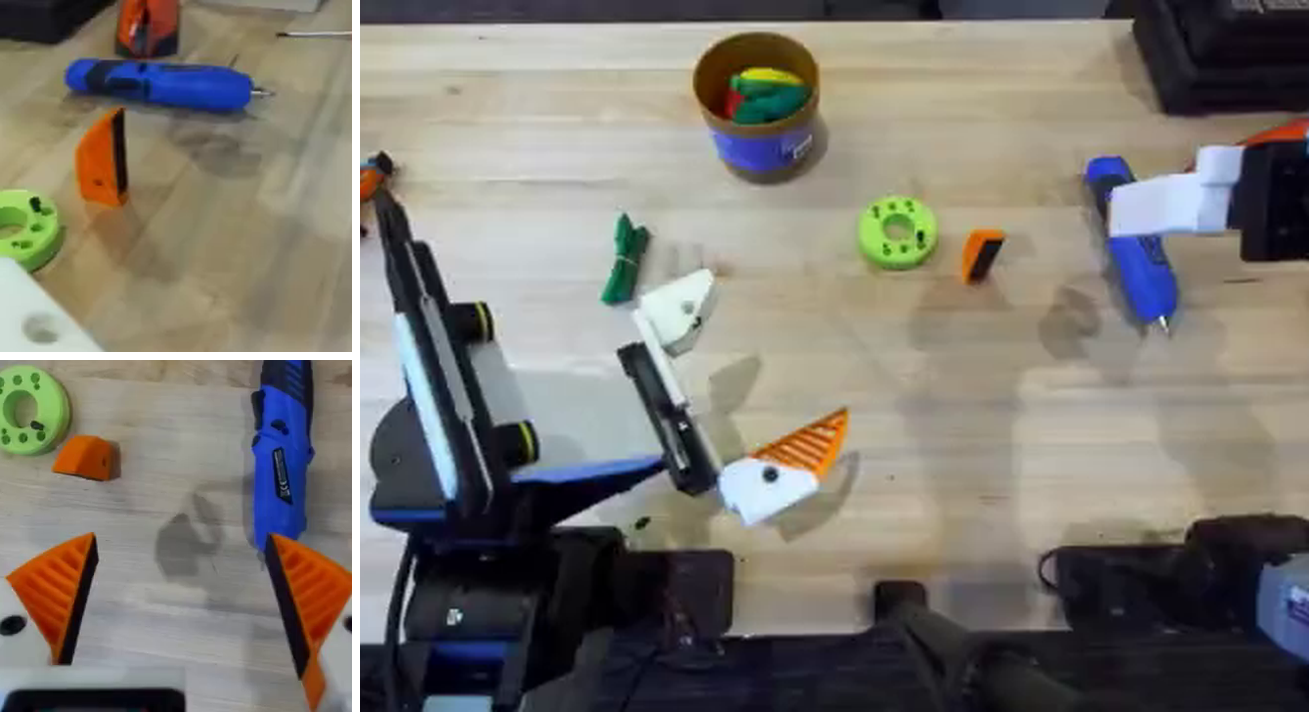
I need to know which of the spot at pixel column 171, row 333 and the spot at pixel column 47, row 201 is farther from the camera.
the spot at pixel column 47, row 201
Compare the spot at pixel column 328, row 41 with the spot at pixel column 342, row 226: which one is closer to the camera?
the spot at pixel column 342, row 226
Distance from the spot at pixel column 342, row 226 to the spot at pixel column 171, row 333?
about 17 cm
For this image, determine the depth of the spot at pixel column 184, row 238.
about 43 cm
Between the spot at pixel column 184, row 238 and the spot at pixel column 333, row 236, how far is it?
about 11 cm
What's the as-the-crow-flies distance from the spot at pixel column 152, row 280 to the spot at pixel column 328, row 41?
about 47 cm
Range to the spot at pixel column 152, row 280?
about 39 cm
